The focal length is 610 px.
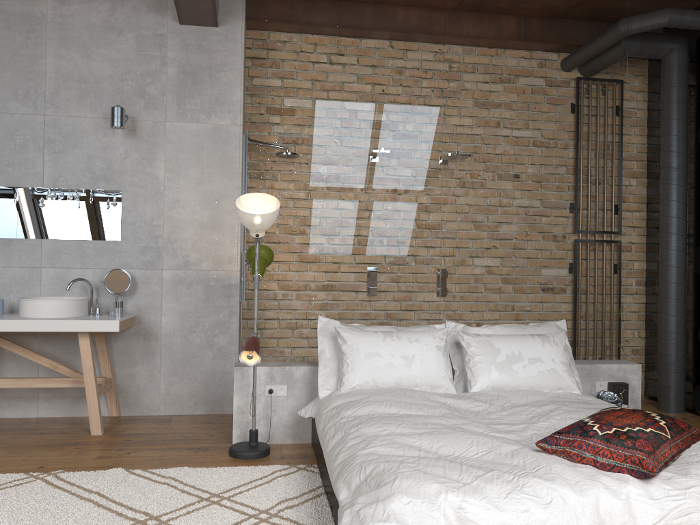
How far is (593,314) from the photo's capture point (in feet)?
14.6

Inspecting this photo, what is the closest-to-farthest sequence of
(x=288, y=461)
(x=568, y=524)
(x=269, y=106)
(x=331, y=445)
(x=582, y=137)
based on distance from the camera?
(x=568, y=524), (x=331, y=445), (x=288, y=461), (x=269, y=106), (x=582, y=137)

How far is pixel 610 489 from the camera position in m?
2.12

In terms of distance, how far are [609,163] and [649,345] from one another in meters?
2.05

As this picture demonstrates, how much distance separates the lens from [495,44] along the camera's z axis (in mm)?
4349

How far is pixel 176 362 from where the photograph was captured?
461 cm

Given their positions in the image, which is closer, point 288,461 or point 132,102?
point 288,461

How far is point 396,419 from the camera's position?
9.56ft

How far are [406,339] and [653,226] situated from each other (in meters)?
3.18

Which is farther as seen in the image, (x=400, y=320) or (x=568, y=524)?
(x=400, y=320)

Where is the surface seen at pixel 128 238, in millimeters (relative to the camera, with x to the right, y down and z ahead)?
(-1671, -178, 4568)

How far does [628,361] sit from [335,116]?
273cm

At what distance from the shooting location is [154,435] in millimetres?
4043

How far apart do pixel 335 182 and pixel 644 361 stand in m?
3.52

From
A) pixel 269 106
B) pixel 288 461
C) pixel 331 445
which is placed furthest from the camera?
pixel 269 106

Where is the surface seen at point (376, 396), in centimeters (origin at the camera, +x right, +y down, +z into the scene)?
(14, 74, 333)

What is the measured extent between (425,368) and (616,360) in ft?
5.63

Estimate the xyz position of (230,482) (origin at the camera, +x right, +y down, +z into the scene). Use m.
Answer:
(-0.62, 1.14, 3.14)

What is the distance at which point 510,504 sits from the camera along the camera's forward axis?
2018 millimetres

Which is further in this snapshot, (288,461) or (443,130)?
(443,130)

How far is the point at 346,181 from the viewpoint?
13.7ft

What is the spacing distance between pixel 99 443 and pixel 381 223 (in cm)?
232

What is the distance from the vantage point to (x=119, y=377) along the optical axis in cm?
455
